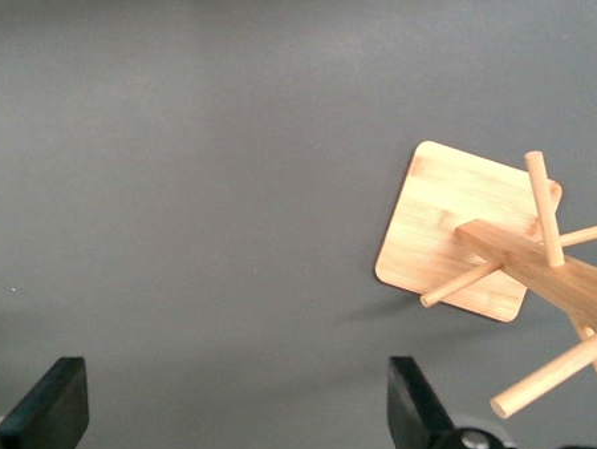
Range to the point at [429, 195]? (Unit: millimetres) 573 millimetres
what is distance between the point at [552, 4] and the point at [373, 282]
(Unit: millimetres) 356 millimetres
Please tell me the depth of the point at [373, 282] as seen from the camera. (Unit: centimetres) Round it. 59 centimetres
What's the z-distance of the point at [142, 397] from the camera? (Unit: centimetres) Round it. 61 centimetres
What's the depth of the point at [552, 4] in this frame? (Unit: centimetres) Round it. 55 centimetres
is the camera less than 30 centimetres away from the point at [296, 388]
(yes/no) no
